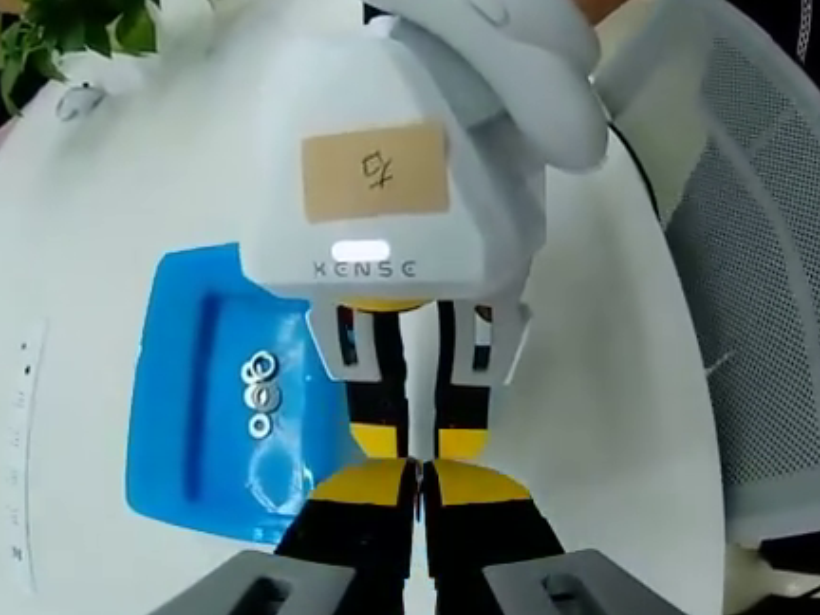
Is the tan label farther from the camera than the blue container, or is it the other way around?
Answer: the blue container
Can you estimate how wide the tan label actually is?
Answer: 0.6 in
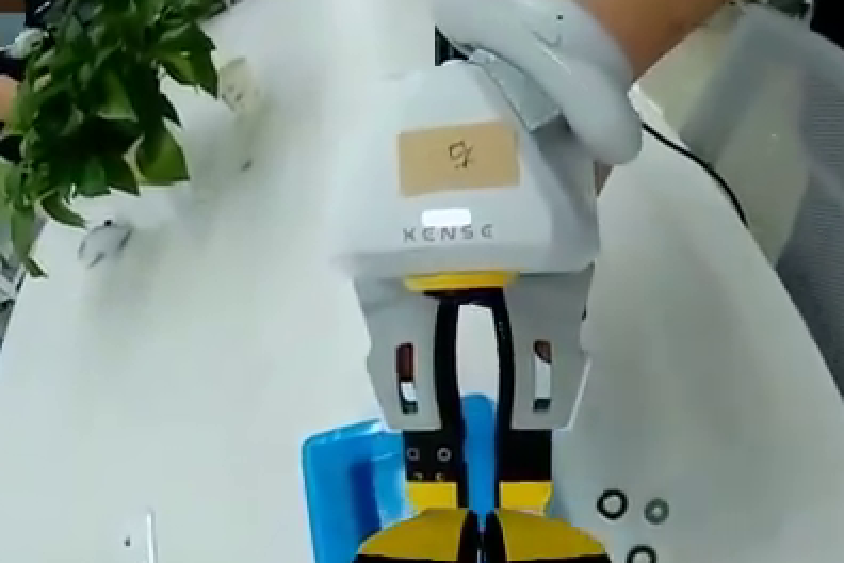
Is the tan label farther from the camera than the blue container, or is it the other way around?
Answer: the blue container
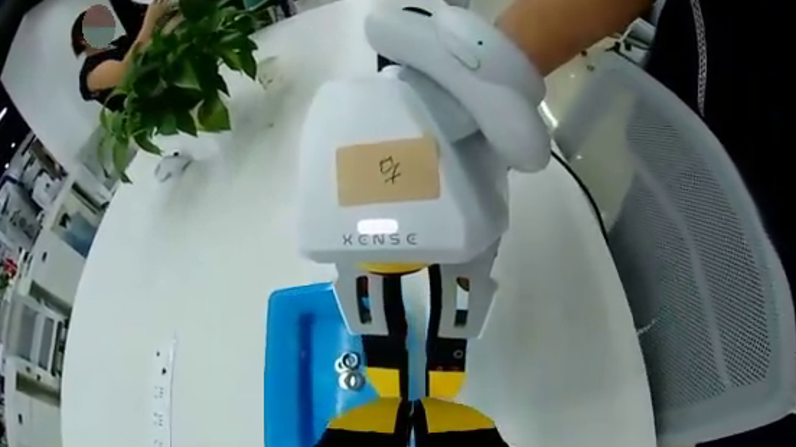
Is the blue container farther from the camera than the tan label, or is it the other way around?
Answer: the blue container
